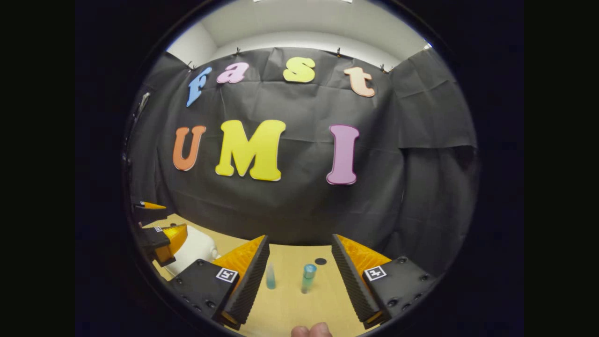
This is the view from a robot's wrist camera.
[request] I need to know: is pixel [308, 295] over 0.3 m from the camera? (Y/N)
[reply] Y.
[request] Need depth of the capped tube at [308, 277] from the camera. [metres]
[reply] It's about 0.370 m away.
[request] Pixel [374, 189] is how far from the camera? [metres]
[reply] Somewhere near 0.826 m.
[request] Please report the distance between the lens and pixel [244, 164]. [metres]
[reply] About 0.769 m from the camera.
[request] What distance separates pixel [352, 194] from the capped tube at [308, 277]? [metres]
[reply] Close to 0.569 m.
